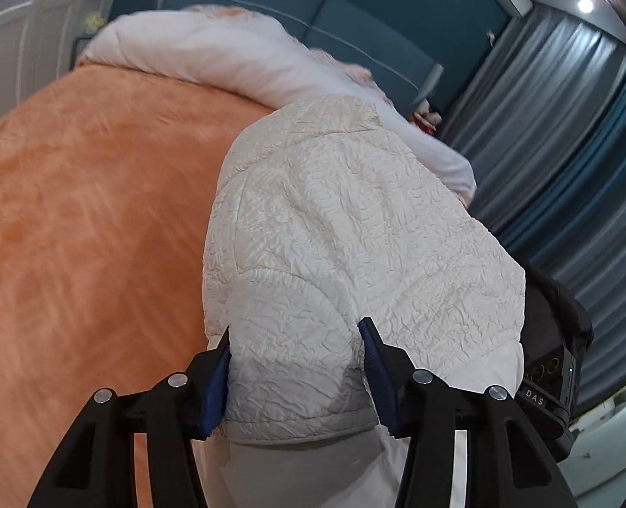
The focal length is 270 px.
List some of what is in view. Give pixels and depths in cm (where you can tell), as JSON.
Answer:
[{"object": "orange bed cover", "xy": [63, 230]}, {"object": "cream quilted jacket", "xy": [344, 230], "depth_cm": 14.8}, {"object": "rolled white duvet", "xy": [236, 52], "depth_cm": 61.1}, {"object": "teal headboard", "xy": [344, 18]}]

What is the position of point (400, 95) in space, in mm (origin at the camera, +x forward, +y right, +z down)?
(1542, 610, -1089)

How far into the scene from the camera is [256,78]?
2.201ft

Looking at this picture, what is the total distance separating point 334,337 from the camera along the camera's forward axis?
103 mm

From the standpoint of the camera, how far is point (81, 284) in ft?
0.695

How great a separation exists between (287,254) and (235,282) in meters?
0.029

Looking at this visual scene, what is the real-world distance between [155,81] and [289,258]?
0.825m

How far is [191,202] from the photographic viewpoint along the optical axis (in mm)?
368

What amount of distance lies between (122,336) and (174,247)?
0.444ft

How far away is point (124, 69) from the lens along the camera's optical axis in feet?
1.796

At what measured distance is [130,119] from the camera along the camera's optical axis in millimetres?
420

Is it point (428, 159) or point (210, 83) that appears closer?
point (210, 83)

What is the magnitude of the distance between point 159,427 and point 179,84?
0.885 metres

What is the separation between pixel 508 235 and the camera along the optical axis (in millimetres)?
1282

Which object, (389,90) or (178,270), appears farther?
(389,90)

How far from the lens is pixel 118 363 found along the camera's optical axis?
0.632ft

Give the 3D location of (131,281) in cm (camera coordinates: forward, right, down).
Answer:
(25.1, -20.4, 3.0)

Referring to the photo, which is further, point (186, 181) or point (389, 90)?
point (389, 90)
